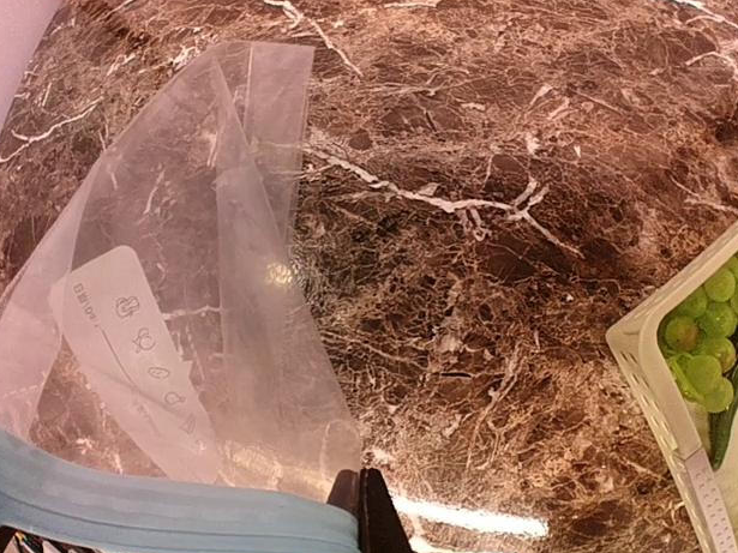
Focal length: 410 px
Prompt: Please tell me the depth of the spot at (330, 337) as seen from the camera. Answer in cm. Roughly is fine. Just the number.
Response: 26

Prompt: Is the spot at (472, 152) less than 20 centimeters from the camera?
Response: nope

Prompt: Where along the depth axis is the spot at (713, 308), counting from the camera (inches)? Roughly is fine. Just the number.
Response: 6

